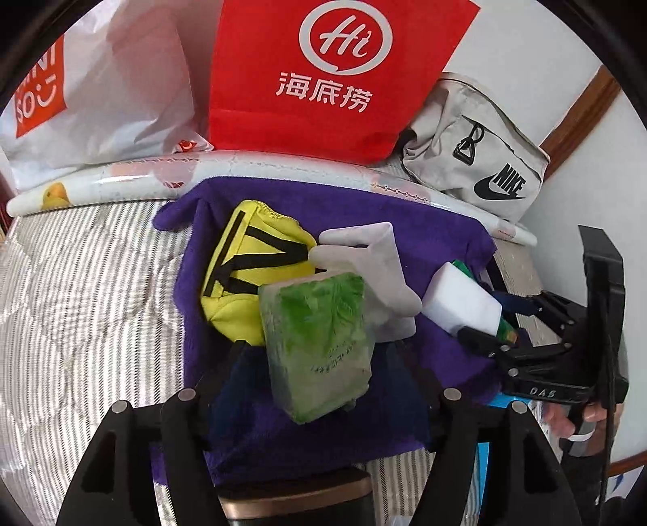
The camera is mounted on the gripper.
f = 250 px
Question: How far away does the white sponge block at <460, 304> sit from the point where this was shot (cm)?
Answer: 19.3 centimeters

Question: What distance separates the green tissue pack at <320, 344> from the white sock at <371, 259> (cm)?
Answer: 7.4 centimeters

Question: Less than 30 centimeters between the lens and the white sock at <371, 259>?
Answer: Yes

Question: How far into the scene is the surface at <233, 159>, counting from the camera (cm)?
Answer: 18.6 centimeters

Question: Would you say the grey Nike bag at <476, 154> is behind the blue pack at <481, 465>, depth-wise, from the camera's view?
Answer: Yes

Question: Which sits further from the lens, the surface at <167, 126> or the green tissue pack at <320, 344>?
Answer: The surface at <167, 126>

